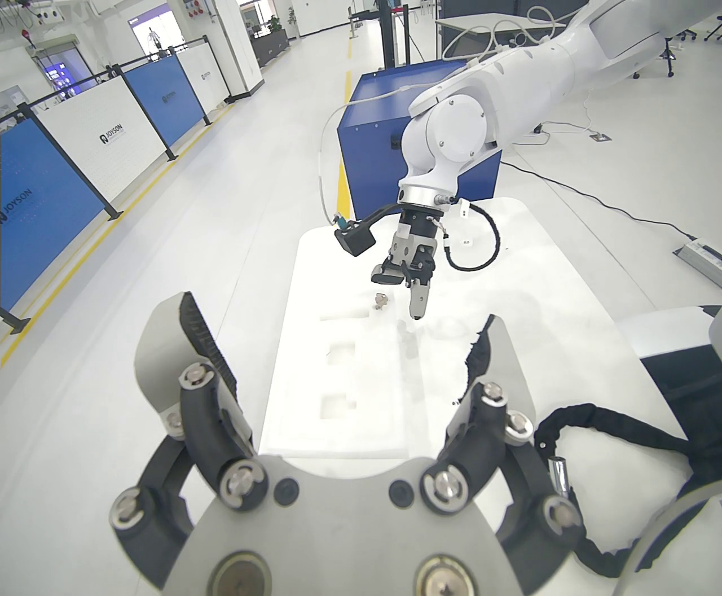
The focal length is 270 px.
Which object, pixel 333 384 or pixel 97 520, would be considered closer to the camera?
pixel 333 384

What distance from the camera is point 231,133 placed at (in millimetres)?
3772

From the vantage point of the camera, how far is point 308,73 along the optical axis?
4.935 m

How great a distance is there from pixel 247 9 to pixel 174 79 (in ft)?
10.168

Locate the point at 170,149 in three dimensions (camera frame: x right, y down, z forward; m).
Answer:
(-2.558, -2.253, 3.805)

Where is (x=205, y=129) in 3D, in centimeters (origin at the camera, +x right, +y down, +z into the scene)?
(-231.6, -286.6, 430.9)

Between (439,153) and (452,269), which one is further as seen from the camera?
(452,269)

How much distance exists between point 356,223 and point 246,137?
3.953 meters

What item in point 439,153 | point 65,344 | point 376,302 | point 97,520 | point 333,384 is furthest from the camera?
point 65,344

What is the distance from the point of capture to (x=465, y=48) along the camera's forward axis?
86.86 inches

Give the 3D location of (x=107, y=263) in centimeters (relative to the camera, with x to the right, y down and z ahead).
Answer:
(-201.5, -33.7, 219.1)

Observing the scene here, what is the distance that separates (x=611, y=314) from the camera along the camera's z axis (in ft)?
3.505

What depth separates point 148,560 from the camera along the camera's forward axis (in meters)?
0.050

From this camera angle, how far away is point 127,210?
2847 millimetres

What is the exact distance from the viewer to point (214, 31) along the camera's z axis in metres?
4.176

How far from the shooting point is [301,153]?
2.736 m

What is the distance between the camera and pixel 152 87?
3284mm

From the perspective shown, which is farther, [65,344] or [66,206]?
[66,206]

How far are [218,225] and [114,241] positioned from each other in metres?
1.147

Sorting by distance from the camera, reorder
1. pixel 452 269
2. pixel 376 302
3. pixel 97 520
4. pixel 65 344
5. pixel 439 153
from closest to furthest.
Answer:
1. pixel 439 153
2. pixel 376 302
3. pixel 452 269
4. pixel 97 520
5. pixel 65 344

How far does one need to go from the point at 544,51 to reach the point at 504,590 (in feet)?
1.584

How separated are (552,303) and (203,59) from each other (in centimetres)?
617.2

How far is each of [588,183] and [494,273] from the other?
5.817ft
